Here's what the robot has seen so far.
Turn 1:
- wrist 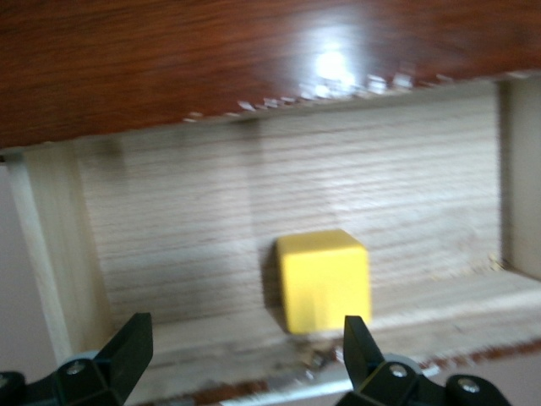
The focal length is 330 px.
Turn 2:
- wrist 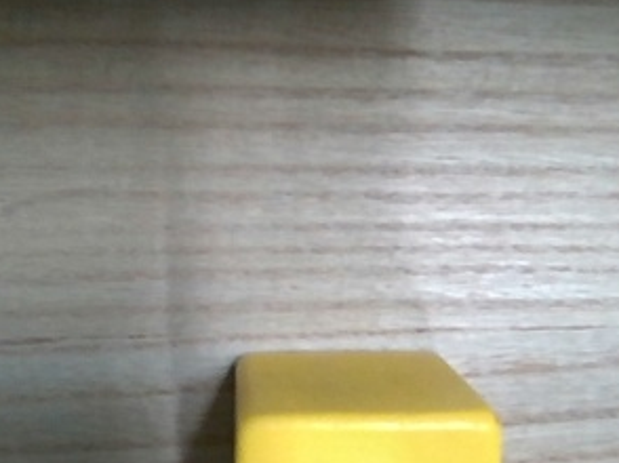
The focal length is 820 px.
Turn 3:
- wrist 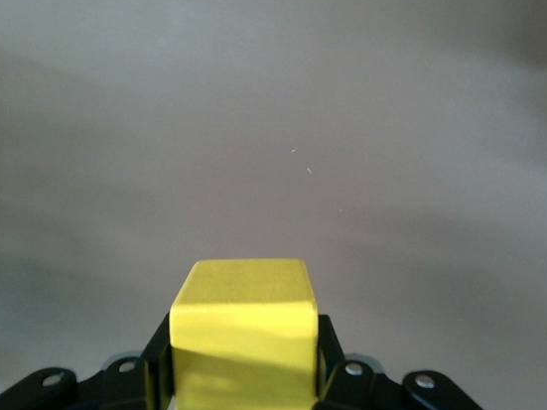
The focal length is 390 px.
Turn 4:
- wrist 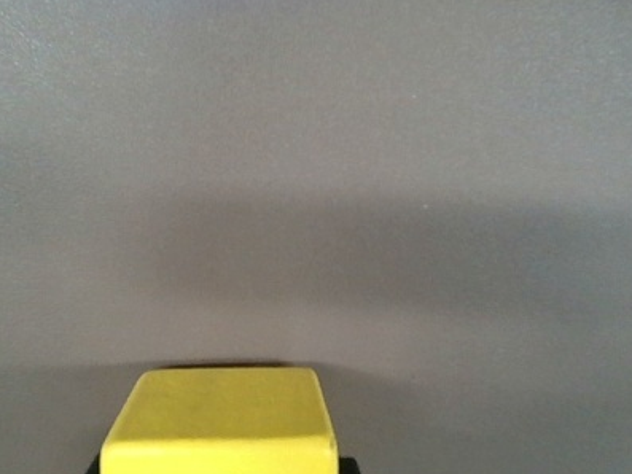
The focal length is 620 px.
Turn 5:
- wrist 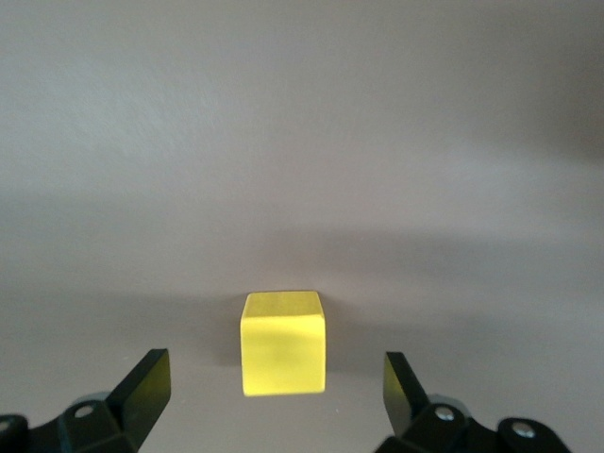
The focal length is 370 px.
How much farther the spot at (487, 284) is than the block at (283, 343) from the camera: 5.6 cm.
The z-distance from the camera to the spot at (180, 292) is 25.7 cm.
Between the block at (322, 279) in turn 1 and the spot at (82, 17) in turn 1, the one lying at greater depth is the block at (322, 279) in turn 1.
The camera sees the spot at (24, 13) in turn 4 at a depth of 15.6 cm.
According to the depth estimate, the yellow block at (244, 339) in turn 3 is 12.8 cm from the camera.
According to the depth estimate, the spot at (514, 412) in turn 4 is 19.3 cm from the camera.
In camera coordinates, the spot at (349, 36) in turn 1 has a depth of 13.4 cm.
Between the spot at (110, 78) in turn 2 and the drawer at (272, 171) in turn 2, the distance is 4.0 cm.
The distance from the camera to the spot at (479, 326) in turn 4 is 18.7 cm.
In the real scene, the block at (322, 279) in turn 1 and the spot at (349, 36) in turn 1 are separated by 12.7 cm, point to point.
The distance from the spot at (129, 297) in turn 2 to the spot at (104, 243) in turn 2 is 1.3 cm.
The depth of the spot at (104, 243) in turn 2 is 18.2 cm.
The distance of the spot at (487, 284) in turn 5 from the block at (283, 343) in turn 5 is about 15.8 cm.
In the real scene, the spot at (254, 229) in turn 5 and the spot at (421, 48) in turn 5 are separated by 16.4 cm, point to point.
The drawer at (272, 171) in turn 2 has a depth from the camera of 18.5 cm.
